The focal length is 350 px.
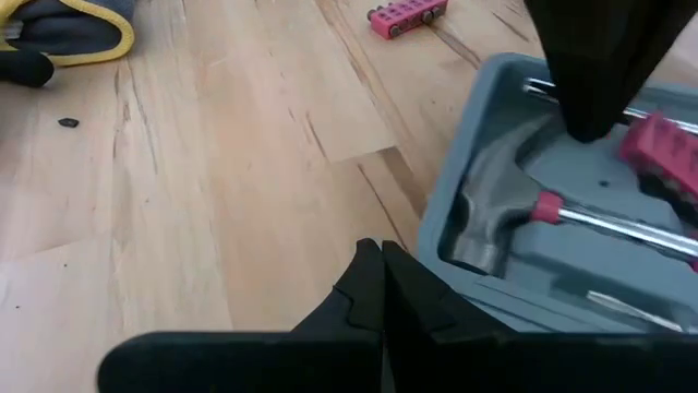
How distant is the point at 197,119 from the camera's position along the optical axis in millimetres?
187

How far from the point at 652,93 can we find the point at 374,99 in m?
0.126

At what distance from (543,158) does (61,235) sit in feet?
0.663

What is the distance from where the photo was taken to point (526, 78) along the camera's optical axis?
156 millimetres

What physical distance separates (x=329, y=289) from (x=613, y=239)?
0.099 metres

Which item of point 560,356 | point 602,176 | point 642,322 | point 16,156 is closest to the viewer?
point 560,356

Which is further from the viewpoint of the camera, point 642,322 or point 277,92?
point 277,92

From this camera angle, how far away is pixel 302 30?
0.229 metres

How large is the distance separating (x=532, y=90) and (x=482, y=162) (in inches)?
1.92

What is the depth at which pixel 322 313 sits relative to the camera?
0.209 feet

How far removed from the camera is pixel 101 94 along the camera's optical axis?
0.662 feet

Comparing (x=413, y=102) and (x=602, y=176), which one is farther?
(x=413, y=102)

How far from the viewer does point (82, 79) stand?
8.31 inches

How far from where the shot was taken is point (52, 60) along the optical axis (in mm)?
211

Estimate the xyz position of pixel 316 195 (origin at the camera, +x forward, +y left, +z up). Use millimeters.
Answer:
(156, 16, 2)

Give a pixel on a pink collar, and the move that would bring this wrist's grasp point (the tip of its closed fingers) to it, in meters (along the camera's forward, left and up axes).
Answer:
(548,206), offset (0.012, -0.058, 0.017)

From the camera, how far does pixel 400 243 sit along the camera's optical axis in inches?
5.56

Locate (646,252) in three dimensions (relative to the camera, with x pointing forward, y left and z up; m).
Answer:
(0.115, -0.097, -0.017)
